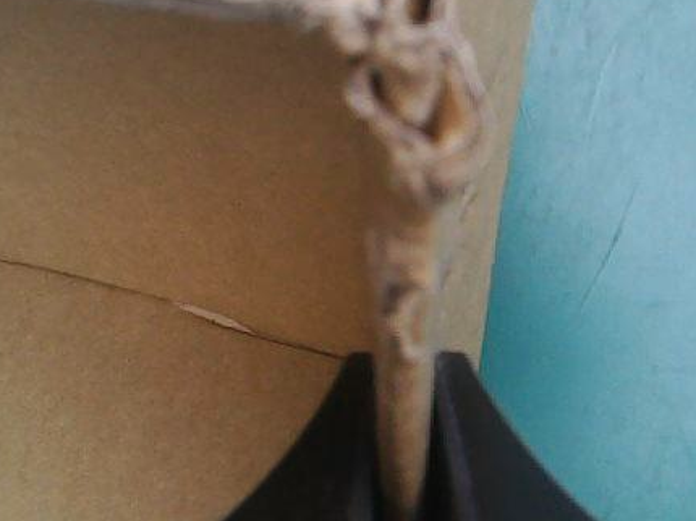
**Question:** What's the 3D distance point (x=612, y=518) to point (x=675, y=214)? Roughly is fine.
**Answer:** 0.10 metres

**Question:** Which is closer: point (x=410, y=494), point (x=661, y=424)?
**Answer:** point (x=410, y=494)

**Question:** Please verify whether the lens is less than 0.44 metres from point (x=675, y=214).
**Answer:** yes

